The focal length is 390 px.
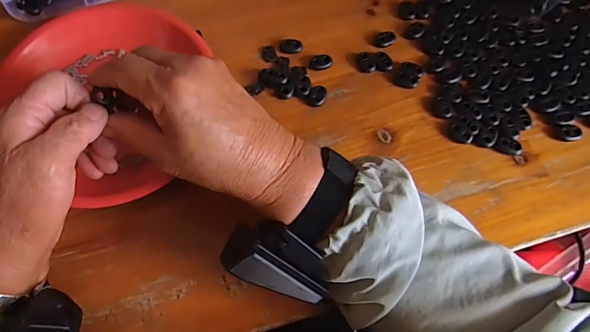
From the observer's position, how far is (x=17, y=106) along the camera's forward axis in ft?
0.687

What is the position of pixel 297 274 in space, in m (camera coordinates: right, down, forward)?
(0.001, 0.068, 0.252)

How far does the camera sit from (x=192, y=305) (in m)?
0.295

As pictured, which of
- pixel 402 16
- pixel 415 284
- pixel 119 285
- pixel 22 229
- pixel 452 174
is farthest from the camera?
pixel 402 16

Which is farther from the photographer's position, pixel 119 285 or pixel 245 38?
pixel 245 38

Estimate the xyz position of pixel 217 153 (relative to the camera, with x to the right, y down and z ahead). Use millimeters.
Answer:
(-46, -7, 228)

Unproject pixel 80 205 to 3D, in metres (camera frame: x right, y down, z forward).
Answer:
(-0.157, 0.029, 0.271)

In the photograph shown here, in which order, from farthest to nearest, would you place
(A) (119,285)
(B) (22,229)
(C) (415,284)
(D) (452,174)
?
1. (D) (452,174)
2. (A) (119,285)
3. (C) (415,284)
4. (B) (22,229)

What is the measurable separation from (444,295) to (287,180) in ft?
0.394

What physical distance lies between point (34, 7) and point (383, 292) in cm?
40.2

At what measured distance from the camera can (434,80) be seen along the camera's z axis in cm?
38.9

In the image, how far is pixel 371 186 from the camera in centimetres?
26.3

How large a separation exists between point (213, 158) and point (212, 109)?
2.9 centimetres

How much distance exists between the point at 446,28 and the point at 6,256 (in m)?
0.418

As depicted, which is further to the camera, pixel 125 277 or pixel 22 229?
pixel 125 277

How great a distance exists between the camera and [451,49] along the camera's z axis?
1.316ft

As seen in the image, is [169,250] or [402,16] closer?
[169,250]

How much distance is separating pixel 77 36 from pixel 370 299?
1.120ft

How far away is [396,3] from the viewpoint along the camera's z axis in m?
0.420

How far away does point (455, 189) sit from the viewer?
0.356 metres

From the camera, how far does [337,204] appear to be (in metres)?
0.254

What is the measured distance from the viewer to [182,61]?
0.735 feet

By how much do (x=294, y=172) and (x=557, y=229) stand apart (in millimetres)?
246
